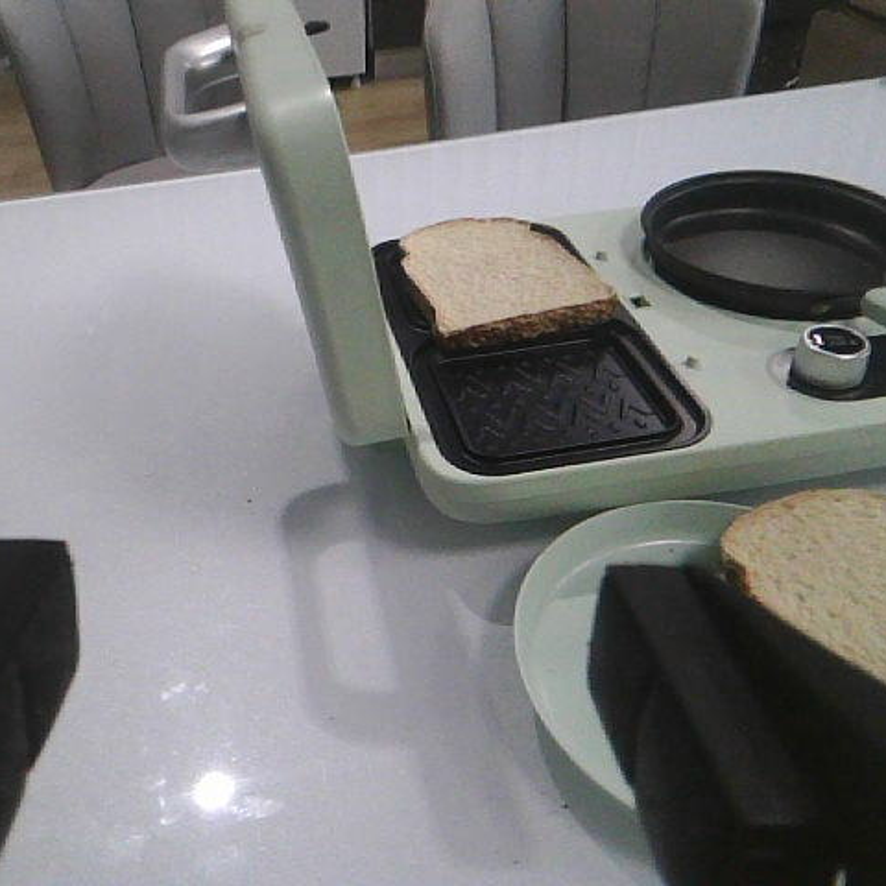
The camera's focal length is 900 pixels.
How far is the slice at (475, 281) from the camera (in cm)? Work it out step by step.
Physical size ≈ 10.5 cm
Edges: (416, 291), (586, 264)
Size in pixels = √((586 - 416)² + (291 - 264)²) = 172 px
Distance = focal length × physical size / size in pixels = 900 × 10.5 / 172 = 54.9 cm
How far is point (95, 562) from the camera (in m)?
0.481
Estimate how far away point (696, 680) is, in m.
0.086
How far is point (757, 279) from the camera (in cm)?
55.8
